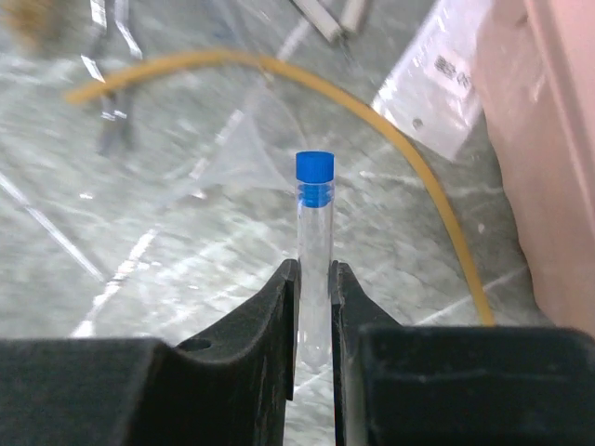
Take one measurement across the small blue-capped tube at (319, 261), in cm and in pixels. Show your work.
True size ≈ 1.1 cm
Edges: (298, 261), (331, 261)
Apparent size = 331 − 298 = 33 px
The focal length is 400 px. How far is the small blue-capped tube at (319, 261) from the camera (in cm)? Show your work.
Depth = focal length × true size / apparent size = 400 × 1.1 / 33 = 13.3 cm
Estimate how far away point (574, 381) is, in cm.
3.2
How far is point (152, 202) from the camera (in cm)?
25.9
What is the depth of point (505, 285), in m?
0.25
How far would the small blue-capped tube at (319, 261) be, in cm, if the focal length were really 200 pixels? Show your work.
Depth = focal length × true size / apparent size = 200 × 1.1 / 33 = 6.7 cm
